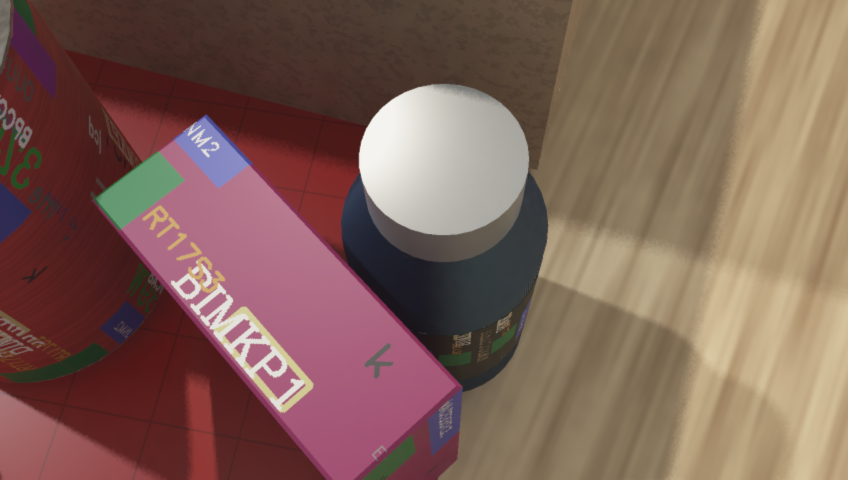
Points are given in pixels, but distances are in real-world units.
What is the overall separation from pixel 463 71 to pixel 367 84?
33 millimetres

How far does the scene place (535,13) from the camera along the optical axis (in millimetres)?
195

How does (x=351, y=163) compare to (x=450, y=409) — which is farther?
(x=351, y=163)

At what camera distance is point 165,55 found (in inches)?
10.44

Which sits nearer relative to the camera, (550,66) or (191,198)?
(191,198)

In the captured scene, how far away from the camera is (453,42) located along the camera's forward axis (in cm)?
21.5

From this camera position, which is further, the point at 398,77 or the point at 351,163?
the point at 351,163

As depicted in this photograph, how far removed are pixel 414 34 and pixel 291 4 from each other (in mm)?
32

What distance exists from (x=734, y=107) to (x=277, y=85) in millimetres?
138

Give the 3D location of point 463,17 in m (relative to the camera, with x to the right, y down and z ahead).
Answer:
(0.009, -0.051, 0.205)

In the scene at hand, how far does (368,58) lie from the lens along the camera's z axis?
233 mm

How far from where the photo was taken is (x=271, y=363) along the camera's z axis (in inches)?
6.03

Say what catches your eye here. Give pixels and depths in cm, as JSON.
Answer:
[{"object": "bottle", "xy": [449, 225], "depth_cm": 15.1}]

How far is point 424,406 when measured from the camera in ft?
0.491

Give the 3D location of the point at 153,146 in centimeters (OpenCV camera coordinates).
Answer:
(-8.2, -2.8, 26.8)

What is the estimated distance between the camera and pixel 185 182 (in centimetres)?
16.7

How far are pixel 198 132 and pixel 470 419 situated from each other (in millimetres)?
109

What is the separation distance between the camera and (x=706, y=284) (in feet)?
0.811
